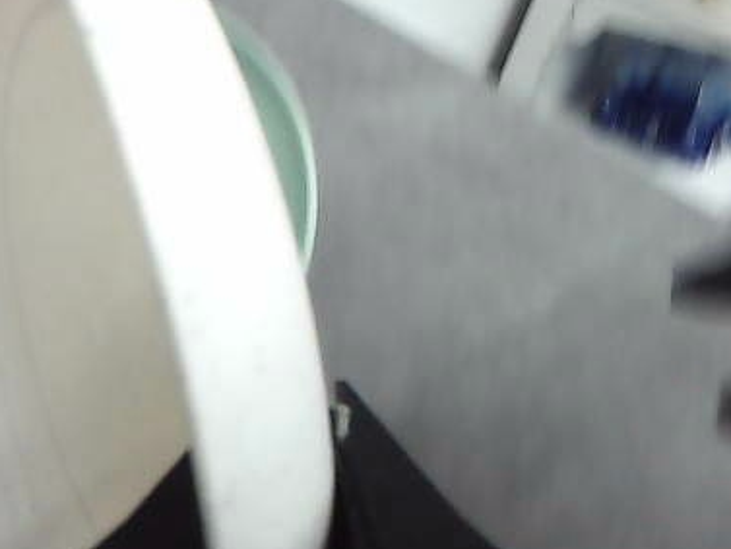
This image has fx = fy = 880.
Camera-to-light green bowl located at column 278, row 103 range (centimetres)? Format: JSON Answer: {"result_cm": 40.7}
